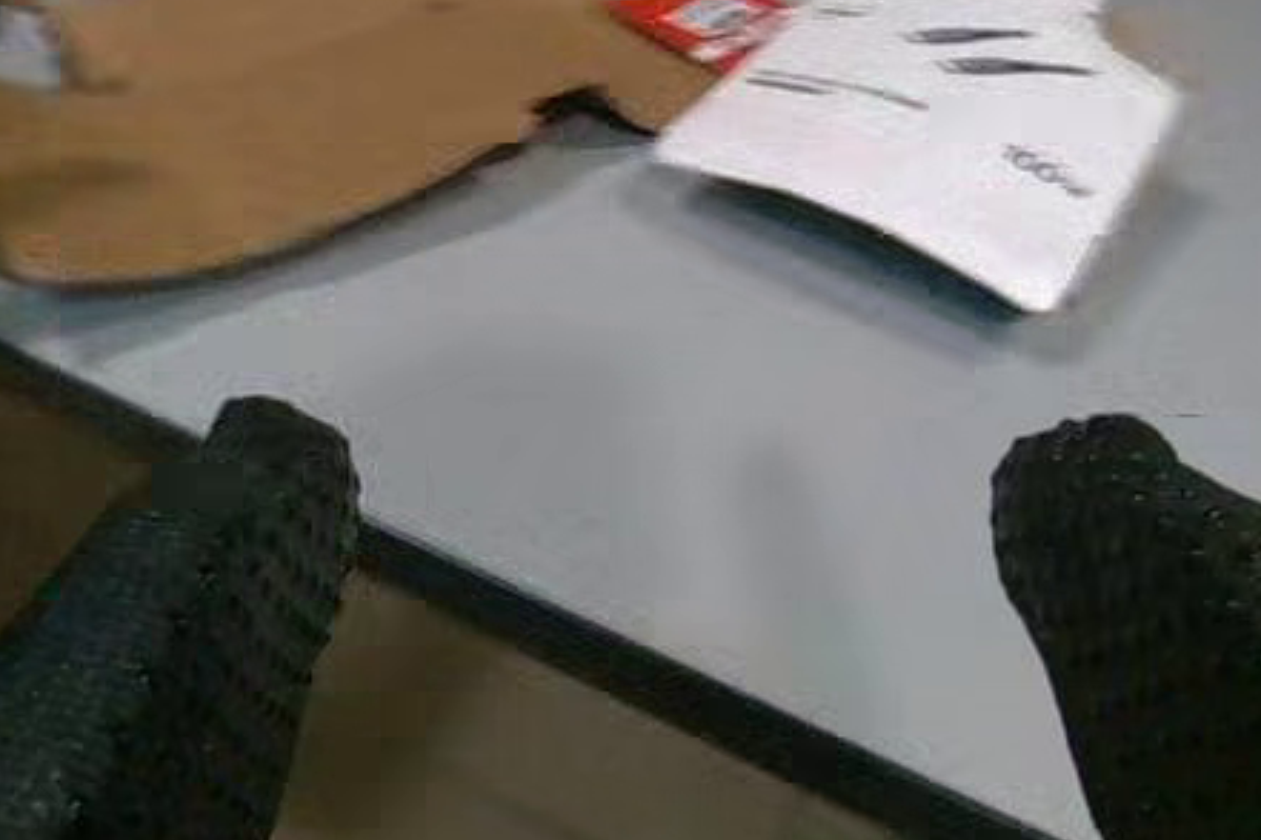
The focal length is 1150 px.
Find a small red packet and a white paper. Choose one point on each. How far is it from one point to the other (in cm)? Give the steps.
Small red packet: at (701, 12), depth ≈ 35.8 cm
White paper: at (956, 107), depth ≈ 28.0 cm
Difference across the image ≈ 7.2 cm
Depth difference = 35.8 - 28.0 = 7.8 cm
Distance = sqrt(difference across the image^2 + depth difference^2) = sqrt(7.2^2 + 7.8^2) = 10.6 cm
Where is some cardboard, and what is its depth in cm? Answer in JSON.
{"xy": [275, 78], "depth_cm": 30.5}
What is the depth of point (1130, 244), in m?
0.287
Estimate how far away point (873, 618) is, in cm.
18.8
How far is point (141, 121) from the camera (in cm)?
27.2
